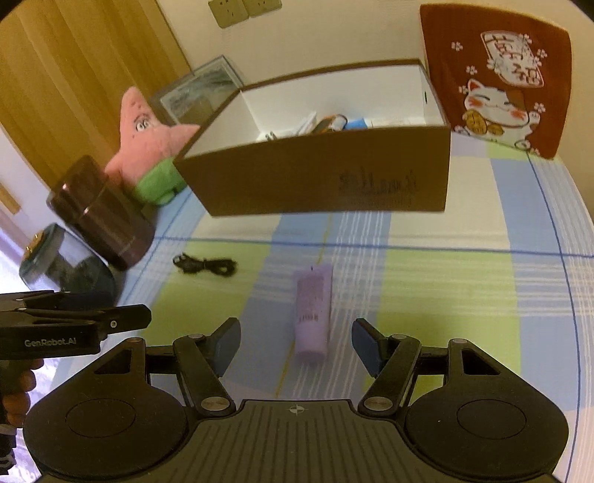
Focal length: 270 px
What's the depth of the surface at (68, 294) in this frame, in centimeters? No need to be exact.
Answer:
I'd say 19 centimeters.
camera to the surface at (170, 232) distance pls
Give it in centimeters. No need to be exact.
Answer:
Looks like 44 centimeters.
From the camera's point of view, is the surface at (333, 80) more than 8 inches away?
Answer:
Yes
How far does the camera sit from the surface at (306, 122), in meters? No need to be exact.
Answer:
About 0.50 meters from the camera.
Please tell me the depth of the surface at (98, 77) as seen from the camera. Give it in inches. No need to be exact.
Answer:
About 14 inches.
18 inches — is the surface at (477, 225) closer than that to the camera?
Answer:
Yes
